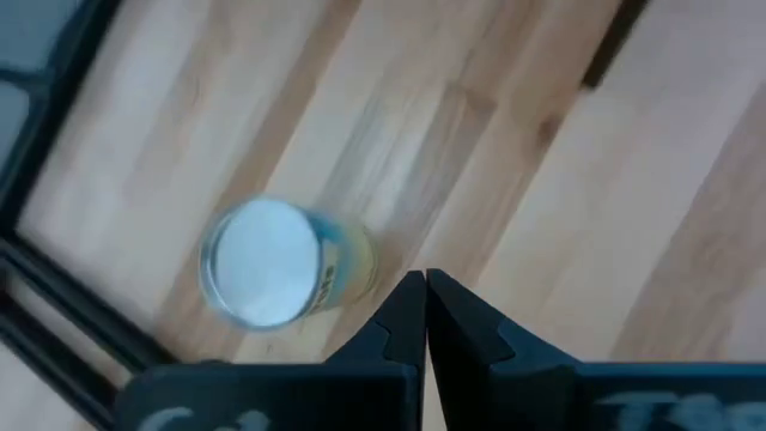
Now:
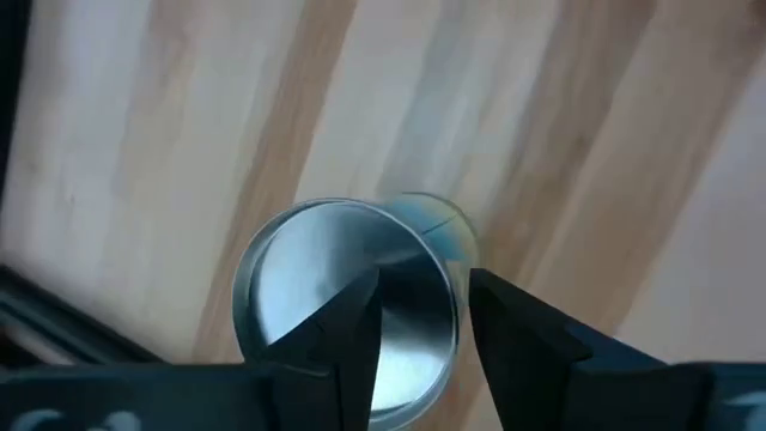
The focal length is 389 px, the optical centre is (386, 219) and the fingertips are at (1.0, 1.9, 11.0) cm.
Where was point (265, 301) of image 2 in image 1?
[219, 270]
